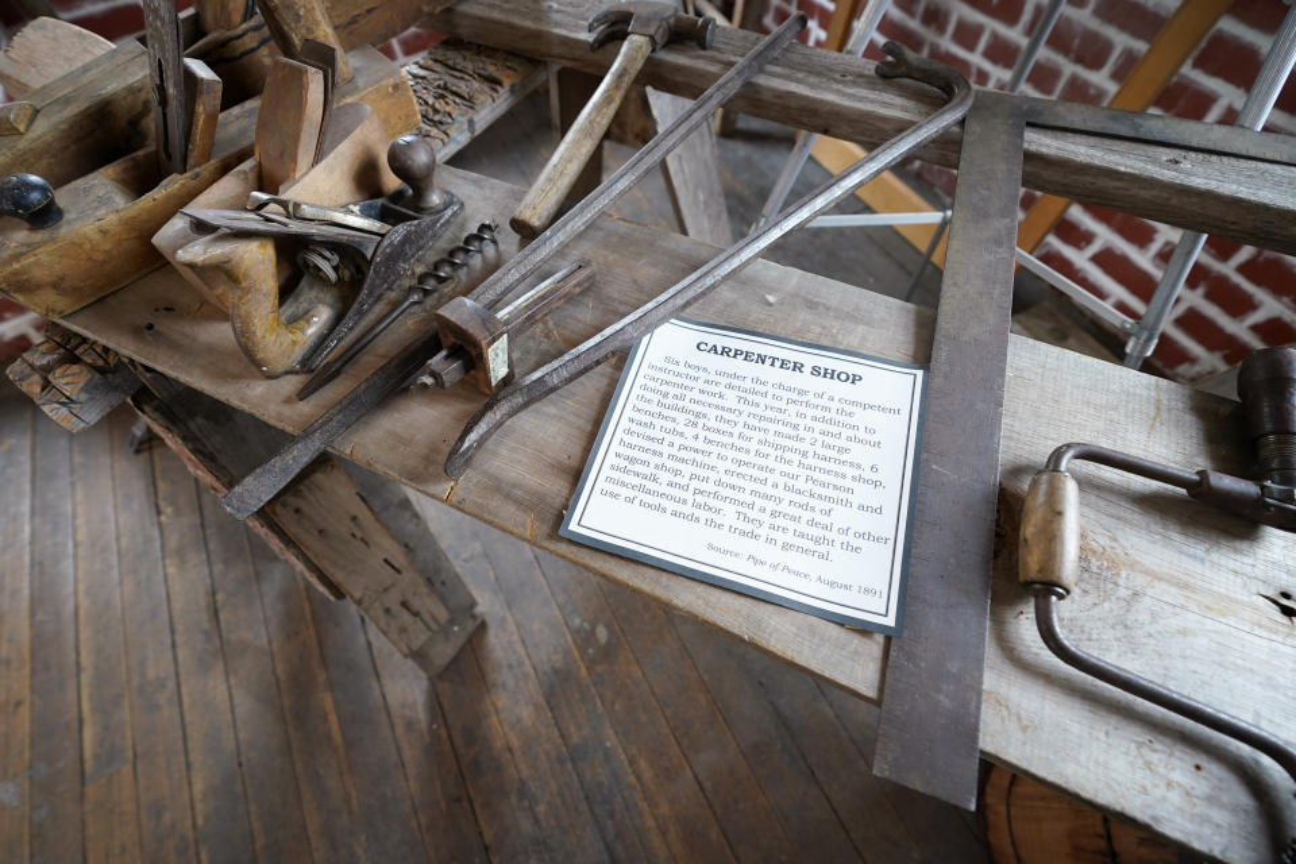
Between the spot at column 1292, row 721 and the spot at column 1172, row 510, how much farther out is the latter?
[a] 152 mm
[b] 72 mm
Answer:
b
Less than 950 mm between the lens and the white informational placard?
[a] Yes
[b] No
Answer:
a
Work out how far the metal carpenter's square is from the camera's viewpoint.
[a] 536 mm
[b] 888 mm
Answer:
a
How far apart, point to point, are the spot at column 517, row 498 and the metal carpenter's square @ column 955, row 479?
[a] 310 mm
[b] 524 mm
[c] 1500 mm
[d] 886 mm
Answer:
a
